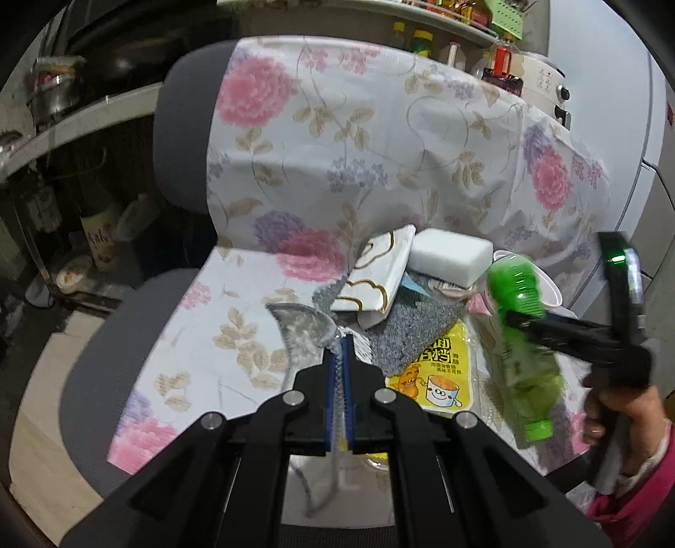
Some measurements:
**How far away does the chair seat at x=177, y=337 sit from the point where this was shot? Roughly is fine.**
approximately 10 in

**Depth estimate for point x=194, y=377, please. Roughly is fine.**
approximately 9 in

**how far away is point x=546, y=323 from the chair seat at x=177, y=337
Roughly is fine.**
approximately 15 in

